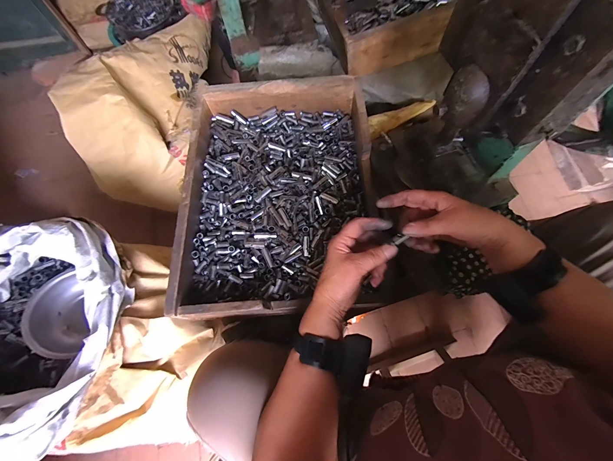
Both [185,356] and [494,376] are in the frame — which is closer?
[494,376]

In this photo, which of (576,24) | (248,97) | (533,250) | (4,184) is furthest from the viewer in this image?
(4,184)

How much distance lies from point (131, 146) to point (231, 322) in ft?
1.731

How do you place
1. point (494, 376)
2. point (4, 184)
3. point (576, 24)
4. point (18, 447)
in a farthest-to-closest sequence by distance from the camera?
point (4, 184) > point (18, 447) > point (494, 376) > point (576, 24)

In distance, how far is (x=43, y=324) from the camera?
485 millimetres

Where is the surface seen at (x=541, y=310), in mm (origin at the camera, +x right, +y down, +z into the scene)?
(290, 99, 335)

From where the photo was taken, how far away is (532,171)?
1033mm

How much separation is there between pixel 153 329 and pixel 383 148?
54.9cm

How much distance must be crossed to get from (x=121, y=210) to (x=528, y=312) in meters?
1.173

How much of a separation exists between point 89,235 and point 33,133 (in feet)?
3.513

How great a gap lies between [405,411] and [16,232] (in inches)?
26.51

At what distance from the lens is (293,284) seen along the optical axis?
0.475 metres

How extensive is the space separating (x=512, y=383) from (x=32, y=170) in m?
1.553

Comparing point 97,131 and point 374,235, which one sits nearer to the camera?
point 374,235

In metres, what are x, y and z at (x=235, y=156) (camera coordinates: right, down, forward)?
(-0.150, -0.154, 0.570)

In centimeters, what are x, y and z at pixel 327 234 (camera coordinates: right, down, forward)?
(4.1, 0.8, 52.6)

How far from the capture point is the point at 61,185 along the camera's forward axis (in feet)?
3.422

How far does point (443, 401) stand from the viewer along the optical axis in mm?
322

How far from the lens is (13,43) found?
110.8 cm

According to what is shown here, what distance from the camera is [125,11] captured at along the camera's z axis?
3.016 feet

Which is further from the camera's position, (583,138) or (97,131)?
(97,131)

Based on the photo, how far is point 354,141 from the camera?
585mm

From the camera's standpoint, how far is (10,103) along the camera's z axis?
1.152m
